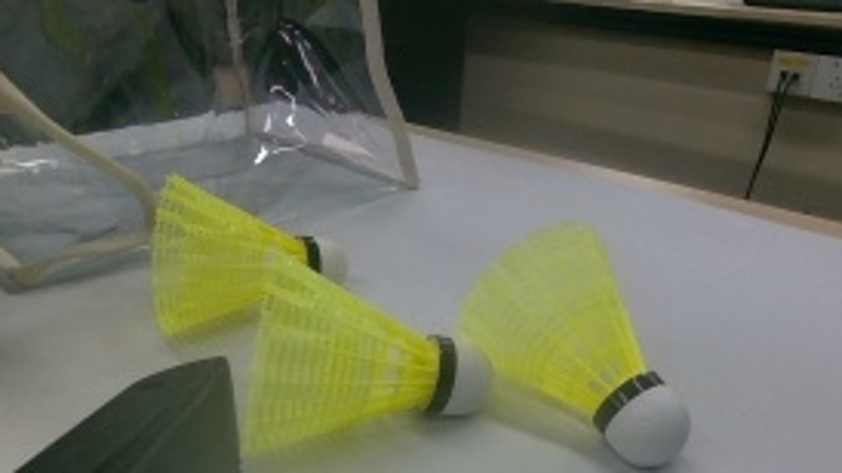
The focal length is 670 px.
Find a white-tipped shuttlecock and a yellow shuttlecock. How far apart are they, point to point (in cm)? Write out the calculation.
White-tipped shuttlecock: at (348, 370), depth ~ 20.1 cm
Yellow shuttlecock: at (542, 314), depth ~ 22.5 cm
Gap in the image plane ~ 6.2 cm
Depth gap = 22.5 - 20.1 = 2.4 cm
Distance = sqrt(gap in the image plane**2 + depth gap**2) = sqrt(6.2**2 + 2.4**2) = 6.6 cm
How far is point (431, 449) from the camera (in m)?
0.217
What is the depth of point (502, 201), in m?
0.436
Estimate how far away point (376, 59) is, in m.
0.399
